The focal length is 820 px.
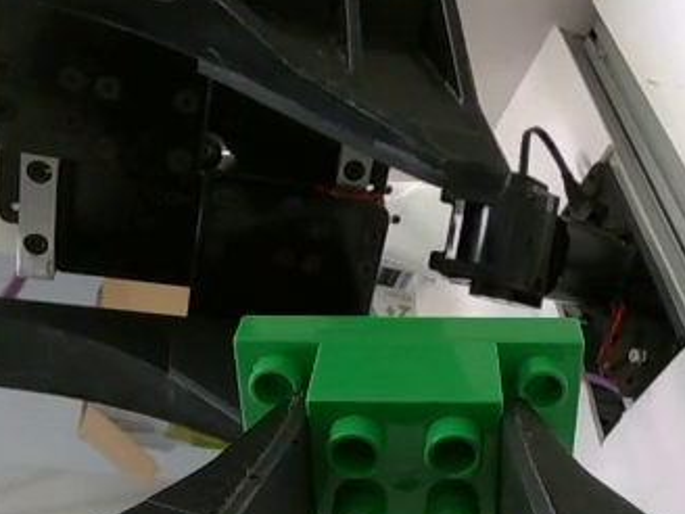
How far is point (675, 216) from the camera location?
56.7cm

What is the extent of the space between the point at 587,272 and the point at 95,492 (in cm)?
239.4

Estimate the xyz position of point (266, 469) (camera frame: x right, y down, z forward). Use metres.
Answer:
(-0.009, 0.027, 0.104)

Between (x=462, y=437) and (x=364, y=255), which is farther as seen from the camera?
(x=364, y=255)

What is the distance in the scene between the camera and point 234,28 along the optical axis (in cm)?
16.3

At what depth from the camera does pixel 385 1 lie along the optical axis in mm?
195

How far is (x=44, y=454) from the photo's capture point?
2.513 metres

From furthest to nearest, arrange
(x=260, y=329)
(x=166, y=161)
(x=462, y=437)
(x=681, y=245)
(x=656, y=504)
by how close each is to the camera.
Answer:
(x=681, y=245) > (x=656, y=504) > (x=166, y=161) > (x=260, y=329) > (x=462, y=437)

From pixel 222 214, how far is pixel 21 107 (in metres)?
0.052

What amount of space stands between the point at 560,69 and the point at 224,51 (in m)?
0.651

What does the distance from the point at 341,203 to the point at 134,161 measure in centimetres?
5.3

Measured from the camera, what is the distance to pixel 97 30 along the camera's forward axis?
0.650ft

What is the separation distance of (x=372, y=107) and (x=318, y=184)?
7.6 cm

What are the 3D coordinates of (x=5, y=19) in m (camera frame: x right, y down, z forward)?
(-0.074, -0.053, 0.195)

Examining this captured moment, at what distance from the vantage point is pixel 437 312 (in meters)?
0.923

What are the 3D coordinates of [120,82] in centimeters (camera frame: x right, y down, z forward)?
(-5.2, -4.1, 20.3)

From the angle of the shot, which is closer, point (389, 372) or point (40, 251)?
point (389, 372)

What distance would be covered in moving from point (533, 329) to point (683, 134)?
0.490m

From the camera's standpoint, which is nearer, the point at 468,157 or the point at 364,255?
the point at 468,157

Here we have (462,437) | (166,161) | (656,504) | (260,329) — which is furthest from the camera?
(656,504)

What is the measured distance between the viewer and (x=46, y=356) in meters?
0.213

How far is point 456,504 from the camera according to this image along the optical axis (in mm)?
133

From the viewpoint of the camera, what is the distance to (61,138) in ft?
0.684
